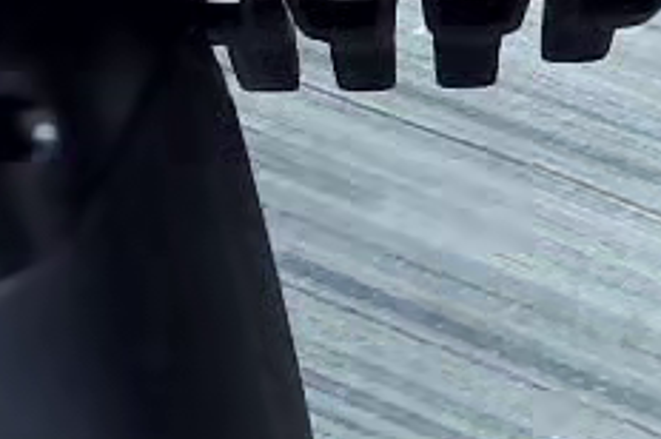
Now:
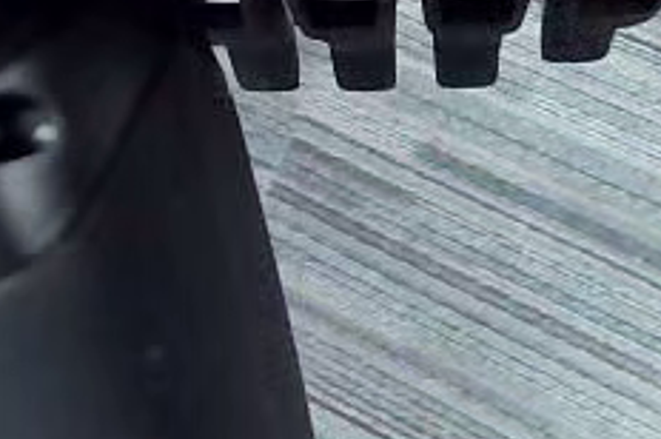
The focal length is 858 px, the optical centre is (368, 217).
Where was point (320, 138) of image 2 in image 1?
hidden
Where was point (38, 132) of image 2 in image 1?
on the gripper
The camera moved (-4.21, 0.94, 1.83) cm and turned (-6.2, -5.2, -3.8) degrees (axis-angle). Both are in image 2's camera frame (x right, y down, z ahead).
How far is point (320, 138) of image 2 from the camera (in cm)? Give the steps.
In image 1: hidden, so can't triangulate
Depth by eye ≈ 62.0 cm
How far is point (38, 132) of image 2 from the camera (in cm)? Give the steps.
In image 1: it moves with the camera, so can't triangulate
Depth by eye ≈ 4.9 cm
